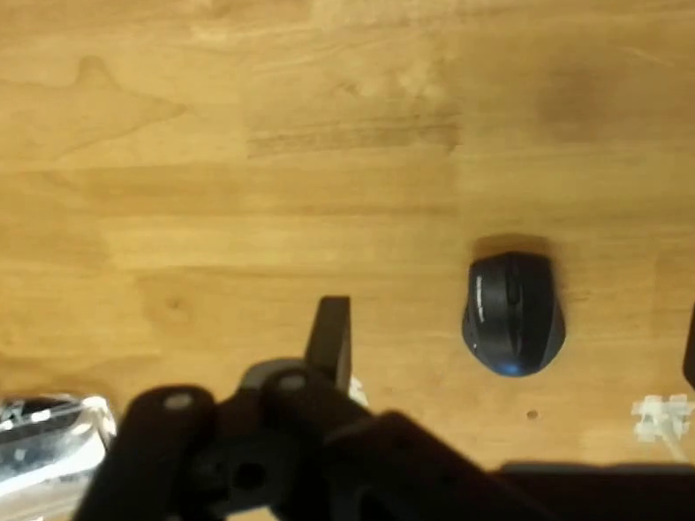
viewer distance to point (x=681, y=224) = 40.5 centimetres
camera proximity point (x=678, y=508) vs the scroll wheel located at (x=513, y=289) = point (x=678, y=508)
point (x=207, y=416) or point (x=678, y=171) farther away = point (x=678, y=171)
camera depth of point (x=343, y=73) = 38.4 centimetres
